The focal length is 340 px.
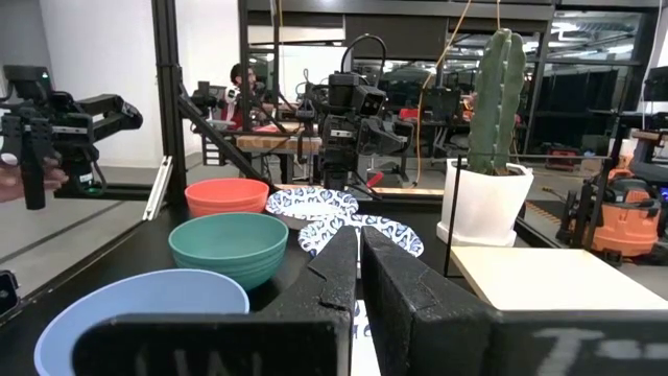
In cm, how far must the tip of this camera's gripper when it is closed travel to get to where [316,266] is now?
3.2

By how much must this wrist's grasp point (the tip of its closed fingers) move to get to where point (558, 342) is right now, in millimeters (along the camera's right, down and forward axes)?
(13, -2, -74)

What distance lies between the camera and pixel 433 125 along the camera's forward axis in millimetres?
3826

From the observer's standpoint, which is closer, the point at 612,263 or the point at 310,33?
the point at 612,263

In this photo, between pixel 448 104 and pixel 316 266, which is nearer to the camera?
pixel 316 266

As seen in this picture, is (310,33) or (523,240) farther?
(310,33)

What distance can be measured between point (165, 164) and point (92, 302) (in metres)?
0.477

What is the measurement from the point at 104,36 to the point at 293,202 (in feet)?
11.740

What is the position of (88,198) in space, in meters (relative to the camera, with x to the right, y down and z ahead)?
(-0.555, 0.026, 0.768)

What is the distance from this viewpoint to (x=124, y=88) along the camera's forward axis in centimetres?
333.0

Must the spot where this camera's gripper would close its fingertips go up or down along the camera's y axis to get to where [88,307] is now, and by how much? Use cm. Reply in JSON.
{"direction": "down", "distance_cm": 8.7}

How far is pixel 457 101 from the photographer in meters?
3.633

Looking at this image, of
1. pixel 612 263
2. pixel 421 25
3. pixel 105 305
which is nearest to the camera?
pixel 105 305

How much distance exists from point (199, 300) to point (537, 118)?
519.6cm

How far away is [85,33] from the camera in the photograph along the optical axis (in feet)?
10.531

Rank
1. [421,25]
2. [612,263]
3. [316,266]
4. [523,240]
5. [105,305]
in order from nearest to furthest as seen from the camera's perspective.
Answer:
1. [316,266]
2. [105,305]
3. [523,240]
4. [612,263]
5. [421,25]

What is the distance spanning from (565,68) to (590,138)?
98.2 centimetres

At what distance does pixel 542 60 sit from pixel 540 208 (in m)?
2.313

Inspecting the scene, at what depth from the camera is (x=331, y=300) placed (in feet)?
0.214

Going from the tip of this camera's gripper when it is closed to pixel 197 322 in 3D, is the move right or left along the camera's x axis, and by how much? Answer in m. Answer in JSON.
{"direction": "left", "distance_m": 0.025}

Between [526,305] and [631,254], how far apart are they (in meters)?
2.656

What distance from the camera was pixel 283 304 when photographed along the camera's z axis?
0.207ft

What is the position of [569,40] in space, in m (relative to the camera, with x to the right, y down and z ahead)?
(3.028, -1.879, 4.302)

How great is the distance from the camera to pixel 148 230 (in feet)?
2.009

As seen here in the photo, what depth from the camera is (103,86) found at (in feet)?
10.892

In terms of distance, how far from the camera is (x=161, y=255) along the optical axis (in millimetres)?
520

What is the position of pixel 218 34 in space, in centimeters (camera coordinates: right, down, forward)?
(-116.9, -156.9, 348.8)
